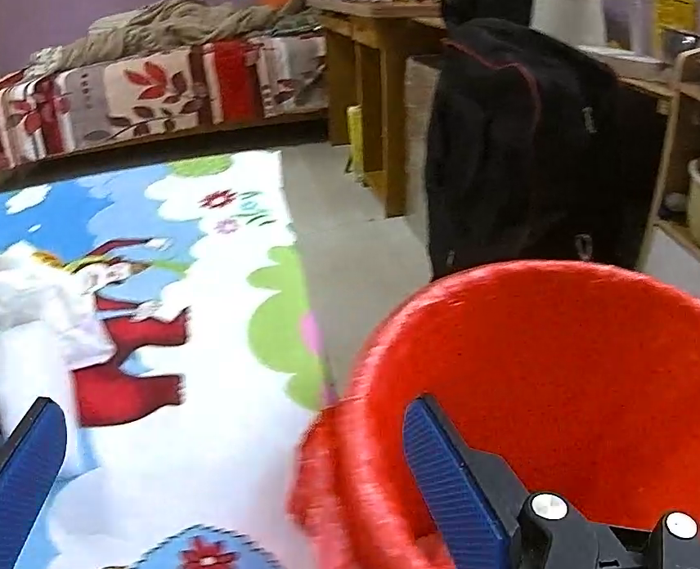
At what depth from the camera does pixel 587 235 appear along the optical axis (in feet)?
2.436

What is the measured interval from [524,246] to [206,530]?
0.694 meters

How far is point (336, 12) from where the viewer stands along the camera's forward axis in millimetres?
1781

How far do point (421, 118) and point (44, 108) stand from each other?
1735mm

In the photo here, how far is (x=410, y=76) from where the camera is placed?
4.596ft

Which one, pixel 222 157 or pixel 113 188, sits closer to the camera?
pixel 113 188

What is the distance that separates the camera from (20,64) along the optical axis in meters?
2.970

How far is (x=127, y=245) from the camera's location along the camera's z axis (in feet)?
1.375

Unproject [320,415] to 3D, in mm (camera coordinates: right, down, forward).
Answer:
(-12, 60, 225)

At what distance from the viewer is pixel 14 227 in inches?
18.17

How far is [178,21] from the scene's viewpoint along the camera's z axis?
2.601m

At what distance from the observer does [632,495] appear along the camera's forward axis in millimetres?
315

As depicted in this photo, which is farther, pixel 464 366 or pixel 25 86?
pixel 25 86

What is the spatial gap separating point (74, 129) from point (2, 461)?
94.94 inches

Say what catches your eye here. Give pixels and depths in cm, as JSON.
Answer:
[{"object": "black bag", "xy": [527, 143], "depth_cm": 70.1}, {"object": "bed", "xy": [150, 94], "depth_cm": 205.5}, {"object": "red-lined bin", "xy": [584, 437], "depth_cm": 34.4}]

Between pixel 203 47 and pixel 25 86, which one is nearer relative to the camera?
pixel 25 86

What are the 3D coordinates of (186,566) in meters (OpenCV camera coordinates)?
(-0.065, 0.123, 0.185)

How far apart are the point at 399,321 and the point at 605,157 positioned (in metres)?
0.587
